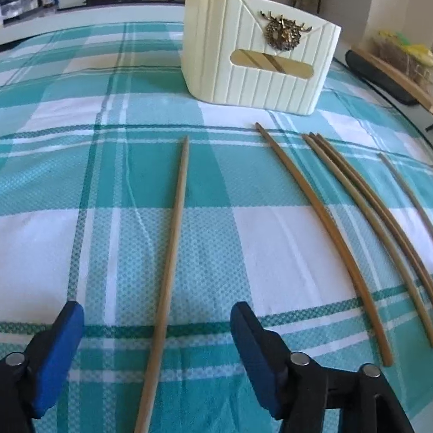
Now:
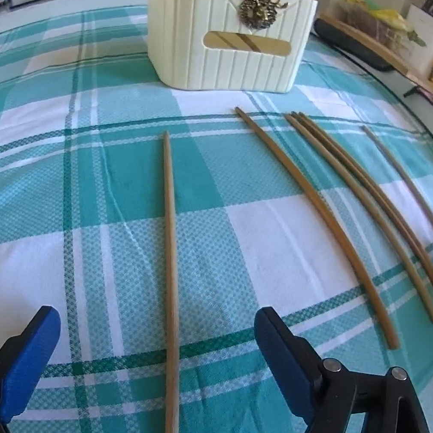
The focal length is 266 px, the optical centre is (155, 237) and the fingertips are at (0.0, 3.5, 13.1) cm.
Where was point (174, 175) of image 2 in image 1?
[188, 174]
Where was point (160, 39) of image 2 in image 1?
[191, 53]
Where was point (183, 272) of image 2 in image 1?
[182, 258]
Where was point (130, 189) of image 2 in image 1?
[146, 181]
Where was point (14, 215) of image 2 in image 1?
[36, 191]
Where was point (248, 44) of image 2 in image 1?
[273, 64]
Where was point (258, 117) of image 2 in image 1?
[276, 134]
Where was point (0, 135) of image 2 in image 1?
[35, 123]
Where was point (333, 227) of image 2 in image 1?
[336, 239]
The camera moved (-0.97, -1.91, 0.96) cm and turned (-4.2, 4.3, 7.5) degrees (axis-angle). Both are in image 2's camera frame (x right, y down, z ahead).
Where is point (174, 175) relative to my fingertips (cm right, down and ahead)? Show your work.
In image 1: (188, 174)
Lens distortion: small
Without the rotation = (188, 174) rotated by (4.2, -4.3, -7.5) degrees = (159, 151)
Disparity in y = 151 − 175 = -24 px
Pixels from centre = 151 − 237 = -86 px
Depth = (focal length × move down − pixels from centre × move ahead) ÷ disparity = (266 × (-1.91) − (-86) × 0.96) ÷ (-24) = (-508.06 − (-82.56)) ÷ (-24) = -425.5 ÷ (-24) = 17.7 cm
Right of the camera = (x − centre x) × depth ÷ focal length = (174 − 155) × 17.7 ÷ 266 = 1.3 cm
Down from the camera = (y − centre y) × depth ÷ focal length = (175 − 237) × 17.7 ÷ 266 = -4.1 cm
Offset = (right, down, depth) − fingertips = (1.3, -4.1, 17.7) − (0.0, 3.5, 13.1) = (1.3, -7.6, 4.6) cm
Between the fingers? no
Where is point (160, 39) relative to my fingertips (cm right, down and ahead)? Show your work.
In image 1: (191, 53)
Lens distortion: too large to triangulate
Depth by eye ≈ 21.1 cm
Right of the camera ≈ 0.5 cm
Down from the camera ≈ -19.7 cm
Offset = (right, down, depth) − fingertips = (0.5, -19.7, 21.1) − (0.0, 3.5, 13.1) = (0.5, -23.2, 8.0) cm
Between the fingers? no
